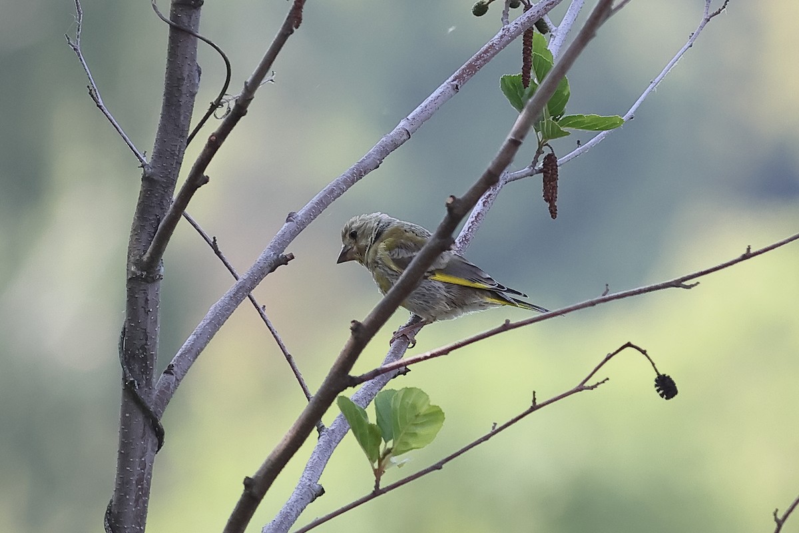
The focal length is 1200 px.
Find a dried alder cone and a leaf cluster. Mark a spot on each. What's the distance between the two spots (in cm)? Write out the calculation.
Dried alder cone: at (550, 183), depth ~ 82.2 cm
Leaf cluster: at (555, 102), depth ~ 77.0 cm
Difference across the image ~ 4.8 cm
Depth difference = 82.2 - 77.0 = 5.2 cm
Distance = sqrt(difference across the image**2 + depth difference**2) = sqrt(4.8**2 + 5.2**2) = 7.1 cm
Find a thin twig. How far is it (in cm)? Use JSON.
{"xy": [255, 305], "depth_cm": 87.3}
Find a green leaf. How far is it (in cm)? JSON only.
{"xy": [414, 420], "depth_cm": 64.8}
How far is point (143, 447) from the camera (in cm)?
71.5
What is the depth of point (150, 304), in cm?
71.2
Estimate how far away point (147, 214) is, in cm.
71.9
